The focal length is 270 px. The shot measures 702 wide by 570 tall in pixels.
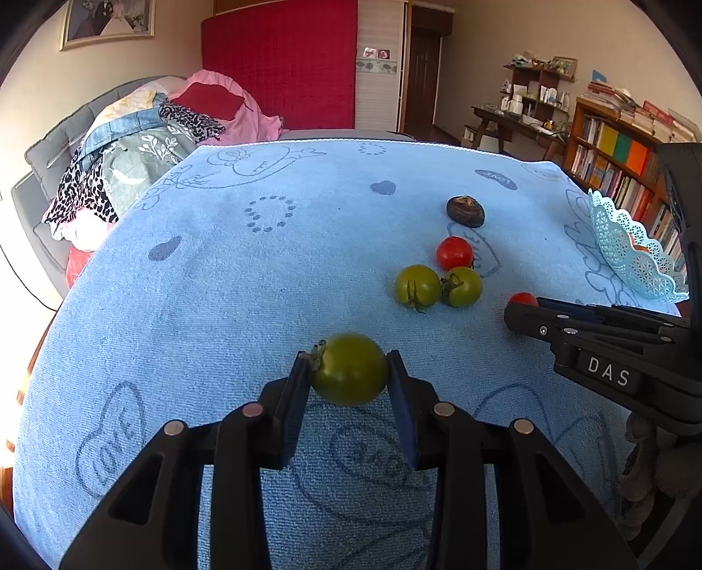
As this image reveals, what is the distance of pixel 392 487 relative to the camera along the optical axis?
0.330 ft

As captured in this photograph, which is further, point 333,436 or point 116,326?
point 116,326

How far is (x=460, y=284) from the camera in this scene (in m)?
0.162

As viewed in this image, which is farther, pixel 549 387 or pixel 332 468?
pixel 549 387

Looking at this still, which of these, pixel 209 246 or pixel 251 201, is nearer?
pixel 209 246

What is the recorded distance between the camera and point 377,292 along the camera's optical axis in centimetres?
18.2

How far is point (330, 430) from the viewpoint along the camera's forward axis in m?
0.119

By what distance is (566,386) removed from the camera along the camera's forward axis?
0.433 ft

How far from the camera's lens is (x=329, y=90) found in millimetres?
2334

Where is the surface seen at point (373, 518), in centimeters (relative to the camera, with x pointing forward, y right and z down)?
(8.9, 1.1, 10.3)

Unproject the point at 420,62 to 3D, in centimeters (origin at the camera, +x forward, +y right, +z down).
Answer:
(369.8, 138.3, -437.9)

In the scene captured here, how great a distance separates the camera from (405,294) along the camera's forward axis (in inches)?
6.47

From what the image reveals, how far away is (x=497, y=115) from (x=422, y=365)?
2.489 metres

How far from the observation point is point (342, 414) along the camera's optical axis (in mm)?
125

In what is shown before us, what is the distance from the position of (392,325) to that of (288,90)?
10.198 feet

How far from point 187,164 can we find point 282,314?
36.3cm

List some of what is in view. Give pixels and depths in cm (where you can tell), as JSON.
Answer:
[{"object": "blue towel", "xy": [219, 285], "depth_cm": 17.7}, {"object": "basket", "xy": [632, 250]}, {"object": "bookshelf", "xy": [622, 153]}, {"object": "green tomato", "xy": [349, 368], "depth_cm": 10.1}]

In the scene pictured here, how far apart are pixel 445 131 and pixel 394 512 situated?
516.2cm
